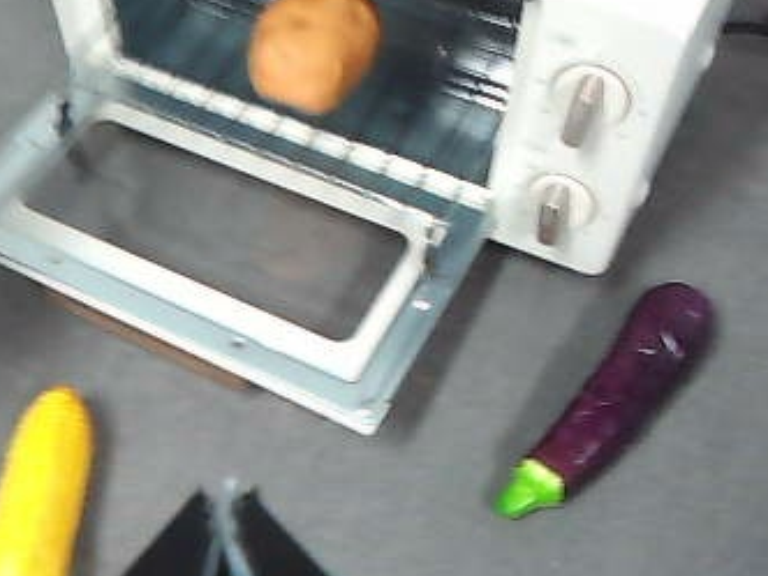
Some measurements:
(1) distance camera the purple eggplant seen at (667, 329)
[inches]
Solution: Maybe 21.4 inches.
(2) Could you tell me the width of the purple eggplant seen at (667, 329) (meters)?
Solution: Maybe 0.038 meters.
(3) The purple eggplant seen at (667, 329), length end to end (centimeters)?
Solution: Roughly 14.8 centimeters at its longest.
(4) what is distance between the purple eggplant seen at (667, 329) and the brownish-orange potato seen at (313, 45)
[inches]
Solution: My estimate is 9.4 inches.
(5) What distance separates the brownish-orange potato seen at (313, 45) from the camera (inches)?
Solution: The camera is 21.8 inches from the brownish-orange potato seen at (313, 45).
